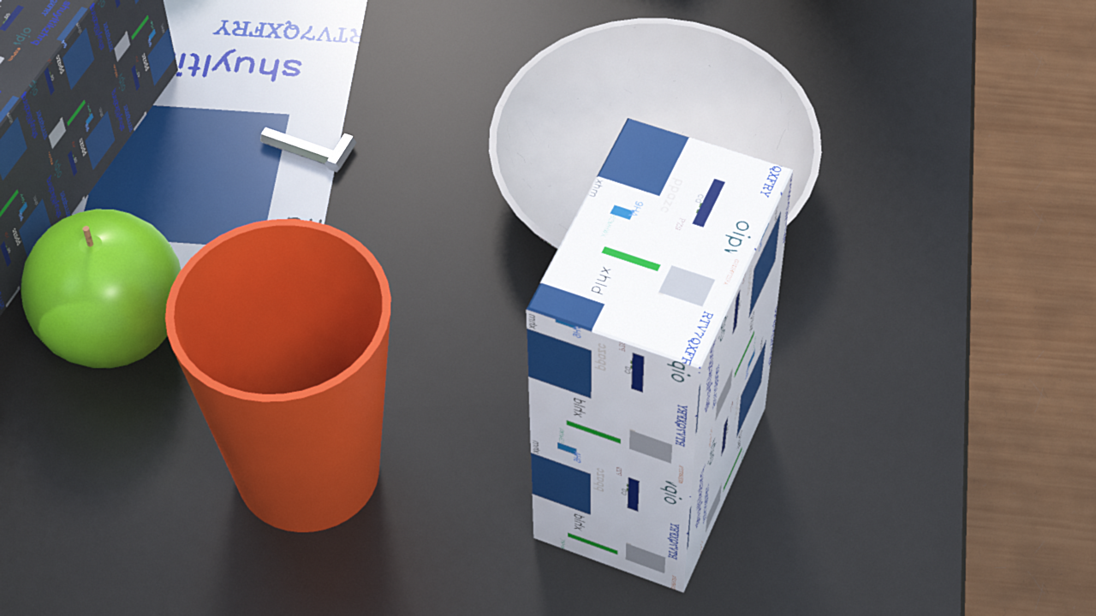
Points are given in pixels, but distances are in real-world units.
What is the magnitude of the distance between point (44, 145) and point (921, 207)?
37.1 cm

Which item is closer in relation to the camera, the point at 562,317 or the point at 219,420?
the point at 562,317

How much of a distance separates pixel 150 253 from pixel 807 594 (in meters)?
0.291

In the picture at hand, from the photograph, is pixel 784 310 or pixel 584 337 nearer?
pixel 584 337

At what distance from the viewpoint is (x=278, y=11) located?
1062 mm

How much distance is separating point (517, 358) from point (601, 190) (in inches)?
6.37

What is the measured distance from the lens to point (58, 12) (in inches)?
37.15

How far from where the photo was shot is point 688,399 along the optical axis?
776mm

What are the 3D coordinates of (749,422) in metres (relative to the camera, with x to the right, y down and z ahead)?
(0.079, 0.045, 0.904)

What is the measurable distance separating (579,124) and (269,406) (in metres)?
0.261

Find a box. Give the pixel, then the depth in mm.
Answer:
(653, 350), 762 mm

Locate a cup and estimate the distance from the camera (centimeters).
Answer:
(282,340), 89.6 centimeters

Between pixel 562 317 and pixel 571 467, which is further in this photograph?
pixel 571 467

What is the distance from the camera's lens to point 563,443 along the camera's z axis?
32.76 inches

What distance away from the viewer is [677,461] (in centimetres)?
81.0

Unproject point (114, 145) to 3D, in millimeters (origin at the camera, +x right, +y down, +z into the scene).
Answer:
(-189, -71, 1007)

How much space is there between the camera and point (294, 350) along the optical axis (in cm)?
90.1

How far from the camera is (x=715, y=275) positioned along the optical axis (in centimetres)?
78.0

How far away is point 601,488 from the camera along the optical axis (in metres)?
0.847
